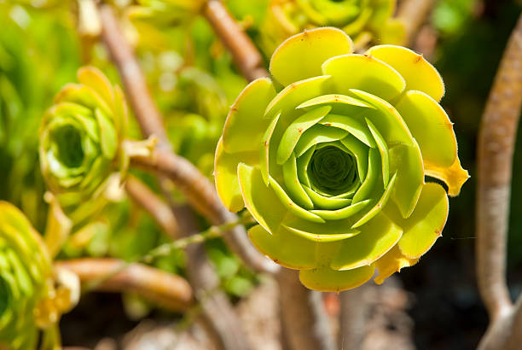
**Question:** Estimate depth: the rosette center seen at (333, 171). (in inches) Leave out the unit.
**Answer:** 19.4

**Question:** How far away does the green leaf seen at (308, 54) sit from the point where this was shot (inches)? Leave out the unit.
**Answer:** 19.5

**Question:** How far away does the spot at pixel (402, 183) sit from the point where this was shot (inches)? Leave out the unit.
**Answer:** 18.9

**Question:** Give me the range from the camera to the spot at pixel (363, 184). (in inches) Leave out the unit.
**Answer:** 18.5

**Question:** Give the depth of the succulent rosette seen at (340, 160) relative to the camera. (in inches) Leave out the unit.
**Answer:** 19.4

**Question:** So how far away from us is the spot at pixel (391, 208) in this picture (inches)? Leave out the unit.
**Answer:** 19.4

